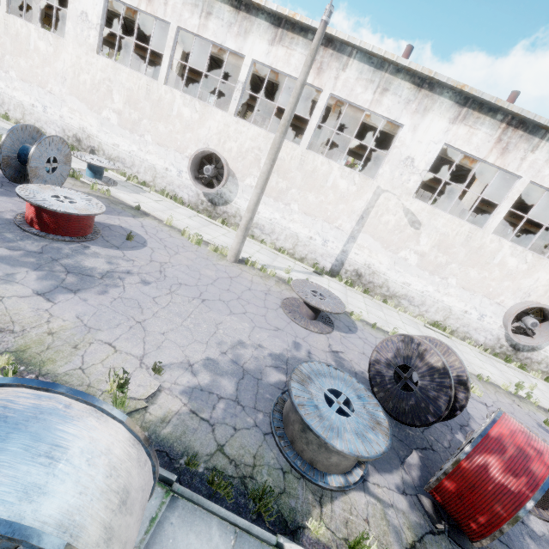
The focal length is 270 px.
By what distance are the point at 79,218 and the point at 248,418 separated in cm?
726

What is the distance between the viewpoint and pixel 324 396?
5478 millimetres

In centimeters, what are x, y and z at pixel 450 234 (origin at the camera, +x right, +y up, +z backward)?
(867, 198, -1351)

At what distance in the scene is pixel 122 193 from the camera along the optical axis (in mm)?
13348

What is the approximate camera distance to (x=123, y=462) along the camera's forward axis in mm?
2150

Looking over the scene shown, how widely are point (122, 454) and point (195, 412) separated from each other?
2.77 m

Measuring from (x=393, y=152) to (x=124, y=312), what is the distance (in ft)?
43.0

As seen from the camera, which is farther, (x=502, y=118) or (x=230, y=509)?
(x=502, y=118)

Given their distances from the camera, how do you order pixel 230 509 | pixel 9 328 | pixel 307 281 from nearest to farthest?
1. pixel 230 509
2. pixel 9 328
3. pixel 307 281

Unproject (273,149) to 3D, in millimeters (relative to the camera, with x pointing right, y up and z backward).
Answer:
(-28, 4452, -9836)

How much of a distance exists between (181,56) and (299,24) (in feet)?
26.4

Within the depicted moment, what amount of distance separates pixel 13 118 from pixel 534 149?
2777cm

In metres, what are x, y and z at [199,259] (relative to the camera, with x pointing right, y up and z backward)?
(-2.82, 0.58, -10.40)

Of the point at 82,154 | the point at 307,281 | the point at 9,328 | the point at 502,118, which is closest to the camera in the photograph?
the point at 9,328

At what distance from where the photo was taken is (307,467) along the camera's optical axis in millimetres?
4638

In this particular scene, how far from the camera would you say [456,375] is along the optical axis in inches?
254

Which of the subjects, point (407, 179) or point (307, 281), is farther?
point (407, 179)

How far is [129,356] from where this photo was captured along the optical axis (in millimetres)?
5241

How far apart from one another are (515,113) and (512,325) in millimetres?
9762

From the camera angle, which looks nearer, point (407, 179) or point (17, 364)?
point (17, 364)

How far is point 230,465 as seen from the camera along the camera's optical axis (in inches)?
166

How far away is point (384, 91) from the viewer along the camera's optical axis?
12.4 meters

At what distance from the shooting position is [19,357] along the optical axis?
4364 millimetres
